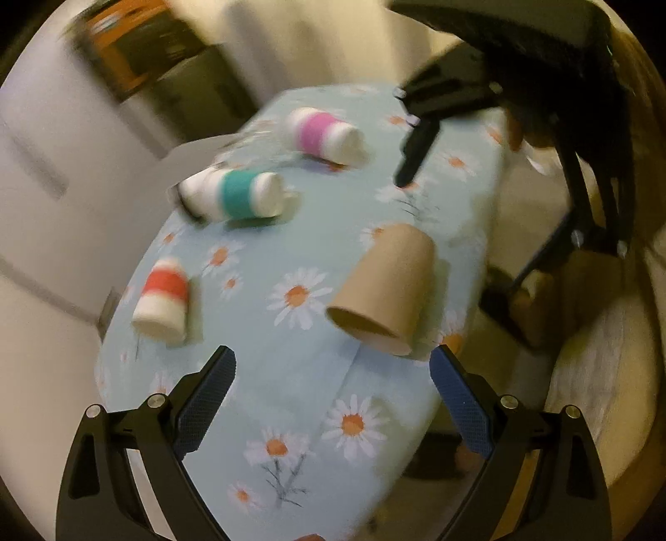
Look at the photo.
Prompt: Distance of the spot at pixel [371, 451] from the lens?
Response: about 17.0 cm

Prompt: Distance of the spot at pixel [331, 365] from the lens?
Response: about 21.2 cm

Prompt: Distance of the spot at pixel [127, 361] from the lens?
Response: about 29.1 cm

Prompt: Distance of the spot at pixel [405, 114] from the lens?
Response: about 33.7 cm

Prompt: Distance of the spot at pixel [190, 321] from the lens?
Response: about 28.2 cm

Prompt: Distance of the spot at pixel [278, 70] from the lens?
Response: about 77.0 cm

